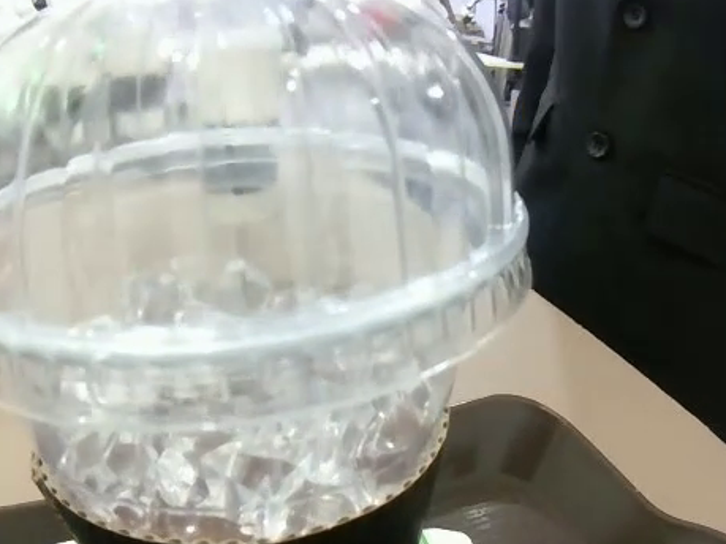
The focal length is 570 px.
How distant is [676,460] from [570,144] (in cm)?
26.9

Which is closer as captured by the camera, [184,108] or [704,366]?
[184,108]

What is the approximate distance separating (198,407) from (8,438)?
23.8cm

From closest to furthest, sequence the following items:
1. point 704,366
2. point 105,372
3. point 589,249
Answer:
point 105,372, point 704,366, point 589,249

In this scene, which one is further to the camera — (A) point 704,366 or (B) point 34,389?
(A) point 704,366

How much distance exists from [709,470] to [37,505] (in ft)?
0.964

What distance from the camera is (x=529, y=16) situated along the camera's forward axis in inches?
155.48

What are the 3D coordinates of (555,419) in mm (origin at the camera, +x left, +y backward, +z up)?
(-82, -226, -61)

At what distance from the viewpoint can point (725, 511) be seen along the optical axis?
210 mm

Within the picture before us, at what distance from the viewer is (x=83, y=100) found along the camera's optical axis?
65 millimetres

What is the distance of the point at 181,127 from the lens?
0.067 m

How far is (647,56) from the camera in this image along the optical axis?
34.7 centimetres

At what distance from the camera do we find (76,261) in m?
0.066

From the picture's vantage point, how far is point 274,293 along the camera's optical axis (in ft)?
0.224

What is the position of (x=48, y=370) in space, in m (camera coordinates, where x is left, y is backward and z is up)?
(0.038, -0.062, -0.012)

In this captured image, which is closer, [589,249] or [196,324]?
[196,324]

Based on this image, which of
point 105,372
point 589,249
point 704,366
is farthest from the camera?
point 589,249

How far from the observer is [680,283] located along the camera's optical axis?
1.203 ft

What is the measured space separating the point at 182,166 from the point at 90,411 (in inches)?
1.27

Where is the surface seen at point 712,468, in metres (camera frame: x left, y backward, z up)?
(-0.174, -0.234, -0.092)

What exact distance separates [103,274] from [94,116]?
20 millimetres

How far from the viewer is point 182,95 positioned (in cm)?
6.7

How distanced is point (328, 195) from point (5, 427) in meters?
0.258
